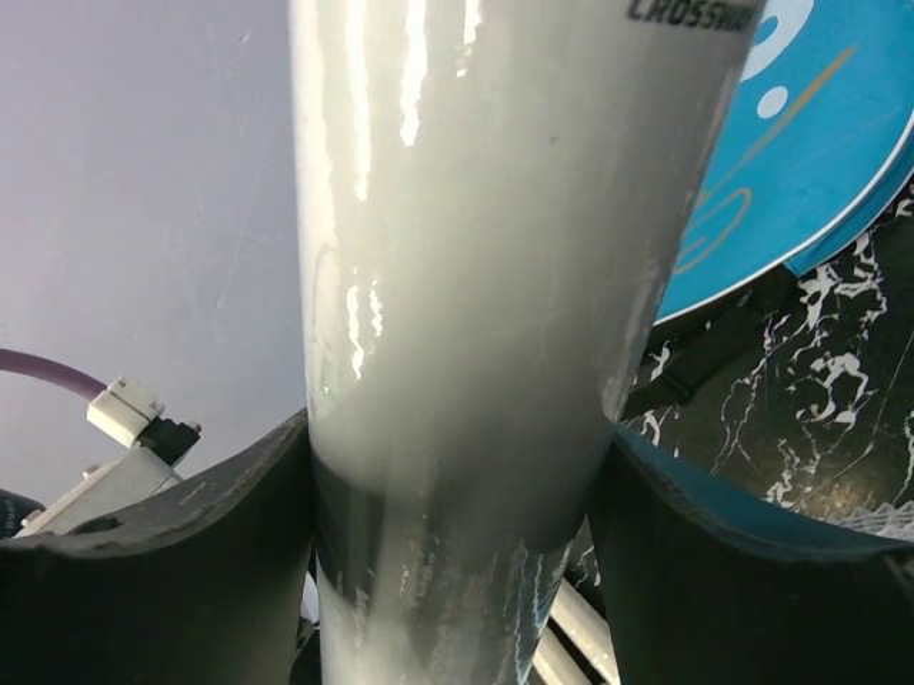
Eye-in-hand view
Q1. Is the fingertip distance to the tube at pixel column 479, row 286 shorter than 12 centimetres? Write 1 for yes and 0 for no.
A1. 1

